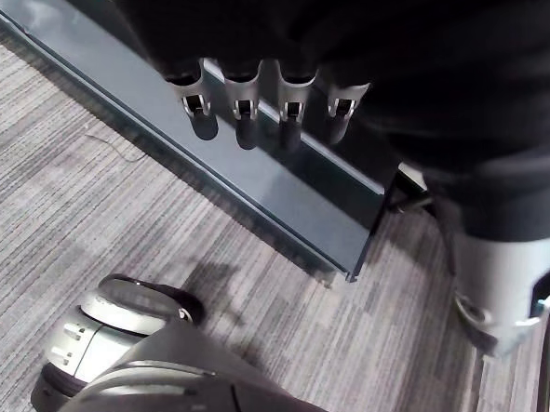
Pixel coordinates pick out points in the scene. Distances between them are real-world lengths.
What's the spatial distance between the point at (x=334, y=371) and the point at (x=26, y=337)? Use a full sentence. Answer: The direct distance between the point at (x=334, y=371) and the point at (x=26, y=337) works out to 0.558 meters.
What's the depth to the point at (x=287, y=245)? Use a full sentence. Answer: The distance between the camera and the point at (x=287, y=245) comes out to 0.647 meters.
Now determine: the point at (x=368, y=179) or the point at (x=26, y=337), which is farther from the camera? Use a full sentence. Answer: Between the point at (x=368, y=179) and the point at (x=26, y=337), the object deeper in the scene is the point at (x=368, y=179).
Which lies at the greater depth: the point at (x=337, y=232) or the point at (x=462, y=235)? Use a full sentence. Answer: Between the point at (x=337, y=232) and the point at (x=462, y=235), the greater distance from the camera belongs to the point at (x=337, y=232).
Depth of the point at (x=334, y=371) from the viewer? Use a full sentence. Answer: The point at (x=334, y=371) has a depth from the camera of 0.597 meters.
